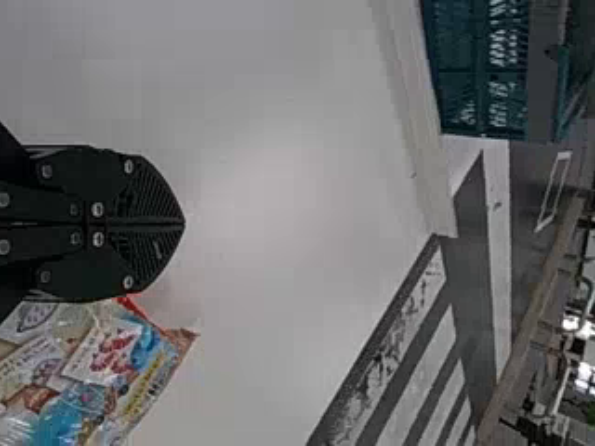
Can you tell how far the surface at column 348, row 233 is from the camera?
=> 0.477 m.
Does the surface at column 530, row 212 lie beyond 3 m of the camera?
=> Yes.
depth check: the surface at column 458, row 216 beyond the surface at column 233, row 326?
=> Yes.
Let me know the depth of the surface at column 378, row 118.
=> 0.468 m.
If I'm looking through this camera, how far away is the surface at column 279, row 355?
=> 0.428 m.
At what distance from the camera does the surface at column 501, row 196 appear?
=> 3.628 m.
